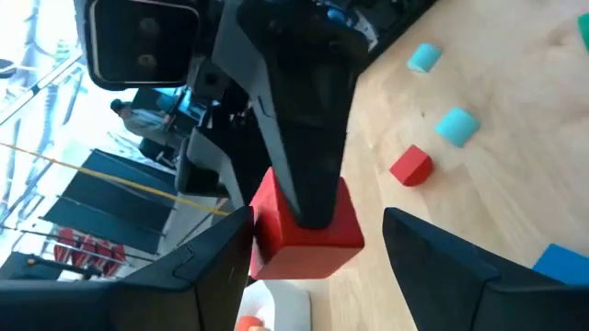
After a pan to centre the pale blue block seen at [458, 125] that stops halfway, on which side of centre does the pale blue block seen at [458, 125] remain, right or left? Right.
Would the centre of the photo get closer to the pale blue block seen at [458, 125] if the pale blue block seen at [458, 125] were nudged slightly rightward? No.
